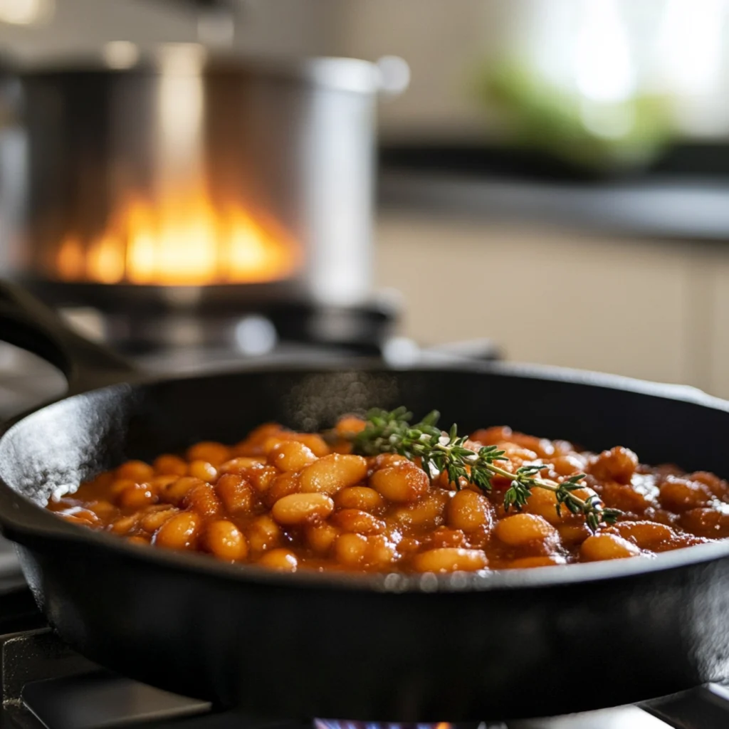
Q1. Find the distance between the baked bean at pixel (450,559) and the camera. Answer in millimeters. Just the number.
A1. 404

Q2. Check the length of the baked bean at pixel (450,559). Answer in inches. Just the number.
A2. 0.8

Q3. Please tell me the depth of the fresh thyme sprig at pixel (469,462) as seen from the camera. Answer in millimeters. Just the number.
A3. 444

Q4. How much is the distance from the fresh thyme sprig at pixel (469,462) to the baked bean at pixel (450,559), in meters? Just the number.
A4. 0.046

